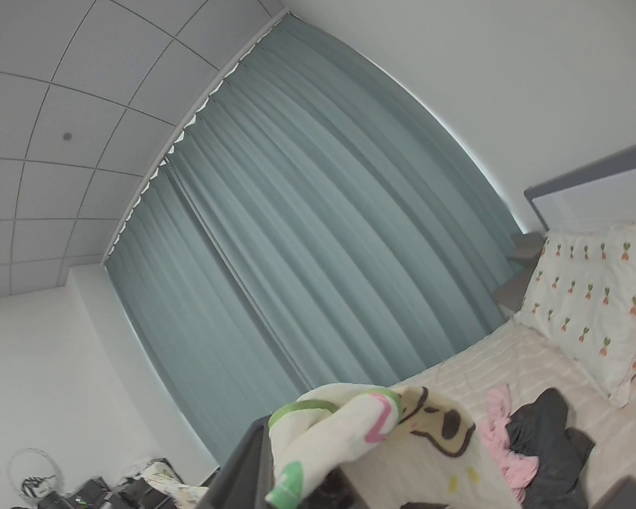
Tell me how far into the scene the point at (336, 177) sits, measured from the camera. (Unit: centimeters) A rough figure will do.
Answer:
157 centimeters
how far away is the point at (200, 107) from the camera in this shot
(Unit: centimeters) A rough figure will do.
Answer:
190 centimeters
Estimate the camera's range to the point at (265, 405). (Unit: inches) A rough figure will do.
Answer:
70 inches
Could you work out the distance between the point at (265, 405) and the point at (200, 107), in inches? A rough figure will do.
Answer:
103 inches
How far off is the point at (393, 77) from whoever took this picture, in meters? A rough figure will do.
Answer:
1.41 meters
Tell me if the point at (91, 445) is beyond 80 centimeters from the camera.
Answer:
yep
